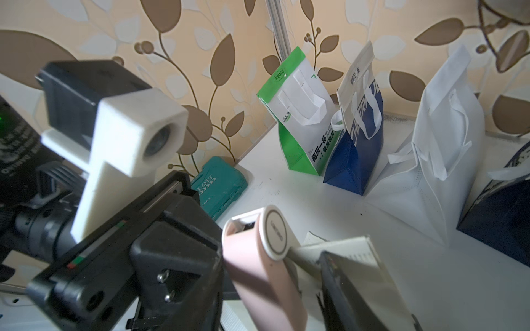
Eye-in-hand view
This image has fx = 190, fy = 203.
* **the navy bag at (356,153) lateral displacement from the fingertips:** right: 179 millimetres
* **hand lateral shift for the green-and-white bag at (293,94):** right: 57 millimetres
* **the green-and-white bag at (293,94) up/down offset (gripper frame):** up: 21 millimetres
* **the navy bag at (356,153) approach depth from the jaw tips:** 296 millimetres
